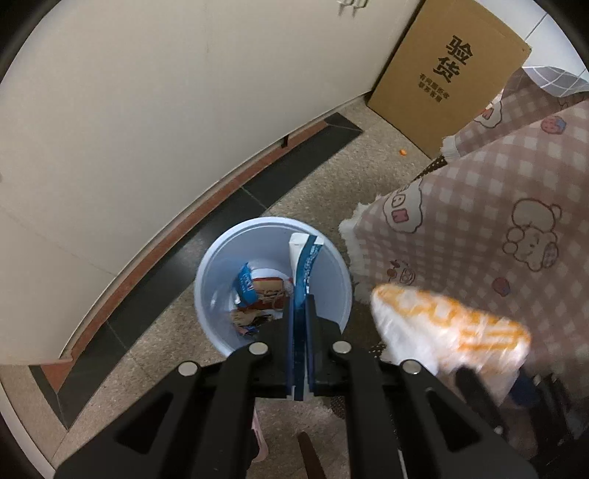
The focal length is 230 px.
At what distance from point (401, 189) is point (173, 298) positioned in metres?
0.583

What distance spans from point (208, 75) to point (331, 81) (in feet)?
1.586

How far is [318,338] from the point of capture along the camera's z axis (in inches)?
3.28

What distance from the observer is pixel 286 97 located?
0.506 m

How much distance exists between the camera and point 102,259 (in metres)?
0.361

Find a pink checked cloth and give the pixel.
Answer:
(497,221)

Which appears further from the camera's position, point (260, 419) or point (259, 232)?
point (260, 419)

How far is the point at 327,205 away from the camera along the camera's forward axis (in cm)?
71.6

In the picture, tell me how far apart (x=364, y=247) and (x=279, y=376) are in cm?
29.2

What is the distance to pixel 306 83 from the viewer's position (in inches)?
20.03

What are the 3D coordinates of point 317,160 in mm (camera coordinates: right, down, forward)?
(76, -310, 773)

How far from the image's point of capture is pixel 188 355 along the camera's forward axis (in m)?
0.499

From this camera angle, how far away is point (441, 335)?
91mm

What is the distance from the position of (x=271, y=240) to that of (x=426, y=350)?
36.6cm

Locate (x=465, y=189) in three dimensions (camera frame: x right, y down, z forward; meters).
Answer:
(0.150, -0.051, 0.155)

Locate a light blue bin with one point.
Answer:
(221, 295)

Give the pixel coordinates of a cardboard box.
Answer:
[449,70]

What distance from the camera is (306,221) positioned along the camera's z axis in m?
0.682

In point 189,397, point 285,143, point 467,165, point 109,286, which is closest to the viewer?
point 189,397

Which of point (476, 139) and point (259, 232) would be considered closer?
point (476, 139)
